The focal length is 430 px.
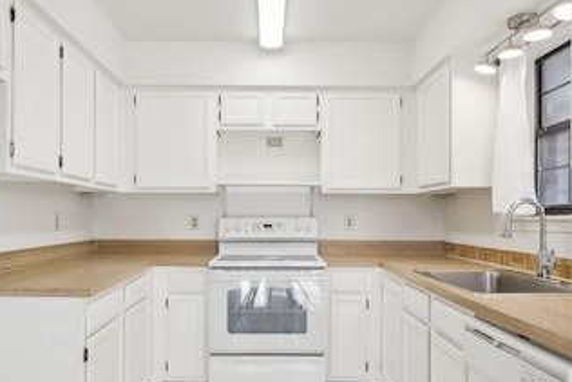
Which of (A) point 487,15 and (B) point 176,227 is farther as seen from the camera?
(B) point 176,227

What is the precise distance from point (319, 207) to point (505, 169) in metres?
1.47

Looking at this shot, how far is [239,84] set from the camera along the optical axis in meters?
3.19

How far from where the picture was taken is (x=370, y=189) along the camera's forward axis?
3.22 metres

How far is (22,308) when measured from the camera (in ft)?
5.75

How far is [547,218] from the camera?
2.06m

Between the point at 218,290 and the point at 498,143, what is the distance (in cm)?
185

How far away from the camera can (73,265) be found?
2645 mm

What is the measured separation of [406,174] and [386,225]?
1.67 ft

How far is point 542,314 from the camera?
1.32 m

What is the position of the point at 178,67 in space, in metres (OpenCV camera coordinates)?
(-0.79, -0.88, 3.17)

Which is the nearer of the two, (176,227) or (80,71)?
(80,71)

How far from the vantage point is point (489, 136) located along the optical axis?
8.44 ft

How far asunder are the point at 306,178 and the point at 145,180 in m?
1.23

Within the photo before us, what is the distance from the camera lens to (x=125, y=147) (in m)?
3.14

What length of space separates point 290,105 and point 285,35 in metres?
0.49

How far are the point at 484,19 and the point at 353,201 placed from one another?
168cm

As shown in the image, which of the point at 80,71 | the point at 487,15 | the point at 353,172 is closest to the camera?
the point at 487,15

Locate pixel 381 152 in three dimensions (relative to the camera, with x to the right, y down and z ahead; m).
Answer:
(0.69, -0.27, 3.24)

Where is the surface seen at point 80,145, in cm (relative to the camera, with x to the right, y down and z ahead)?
(-118, -25, 245)

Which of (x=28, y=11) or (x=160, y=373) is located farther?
(x=160, y=373)

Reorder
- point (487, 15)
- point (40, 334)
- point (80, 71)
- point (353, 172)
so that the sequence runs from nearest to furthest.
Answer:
point (40, 334), point (487, 15), point (80, 71), point (353, 172)

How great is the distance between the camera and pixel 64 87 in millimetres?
2288
